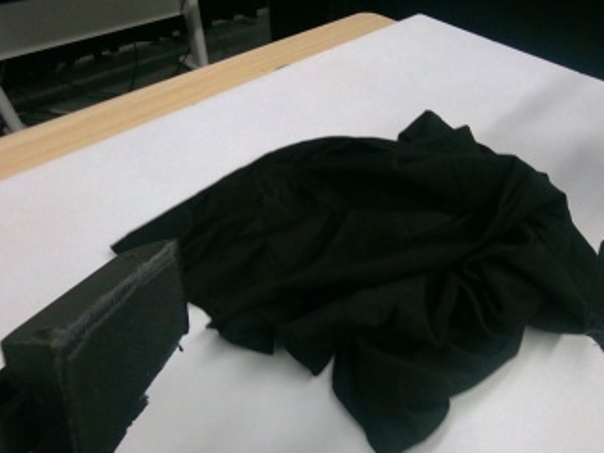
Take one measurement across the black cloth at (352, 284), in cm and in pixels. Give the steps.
True size ≈ 18.8 cm
Edges: (257, 350), (526, 165)
Size in the image = √((526 - 257)² + (350 - 165)²) = 326 px
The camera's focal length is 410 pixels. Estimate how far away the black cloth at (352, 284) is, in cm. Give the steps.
Depth = focal length × true size / size in the image = 410 × 18.8 / 326 = 23.6 cm
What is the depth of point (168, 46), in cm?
195.8
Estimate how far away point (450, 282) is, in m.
0.226
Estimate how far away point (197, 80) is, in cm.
47.7
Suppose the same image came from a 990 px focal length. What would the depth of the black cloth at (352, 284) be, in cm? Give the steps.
Depth = focal length × true size / size in the image = 990 × 18.8 / 326 = 57.1 cm
